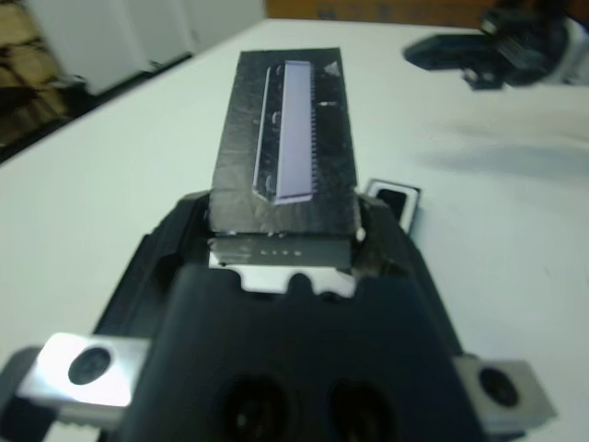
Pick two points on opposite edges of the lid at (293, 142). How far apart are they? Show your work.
Physical size: about 5.4 cm
Endpoints: (221, 142), (351, 142)
Apparent size = 351 - 221 = 130 px
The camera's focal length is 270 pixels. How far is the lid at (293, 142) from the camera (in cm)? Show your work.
Depth = focal length * physical size / apparent size = 270 * 5.4 / 130 = 11.2 cm
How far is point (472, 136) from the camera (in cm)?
34.5
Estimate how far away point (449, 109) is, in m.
0.394
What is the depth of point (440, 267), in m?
0.229
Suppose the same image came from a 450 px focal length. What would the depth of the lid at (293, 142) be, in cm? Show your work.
Depth = focal length * physical size / apparent size = 450 * 5.4 / 130 = 18.7 cm
